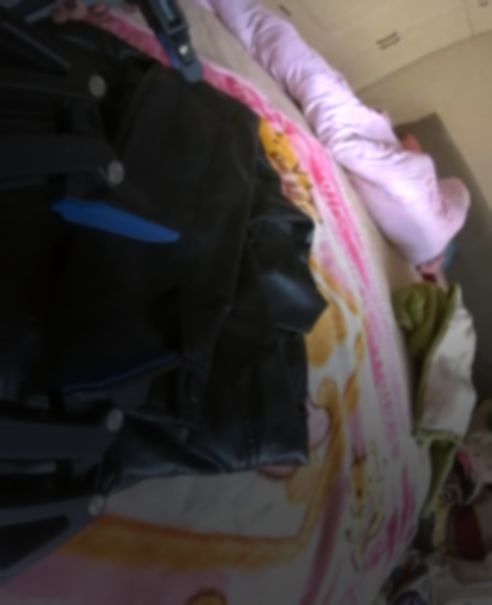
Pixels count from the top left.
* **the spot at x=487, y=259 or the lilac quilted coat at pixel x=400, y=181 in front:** lilac quilted coat at pixel x=400, y=181
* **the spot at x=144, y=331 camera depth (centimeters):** 17
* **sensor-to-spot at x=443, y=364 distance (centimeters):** 72
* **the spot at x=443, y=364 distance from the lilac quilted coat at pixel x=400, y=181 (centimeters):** 56
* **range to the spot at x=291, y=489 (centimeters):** 27
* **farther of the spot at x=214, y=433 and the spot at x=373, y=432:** spot at x=373, y=432
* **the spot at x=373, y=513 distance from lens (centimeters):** 38
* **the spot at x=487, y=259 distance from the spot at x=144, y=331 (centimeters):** 203
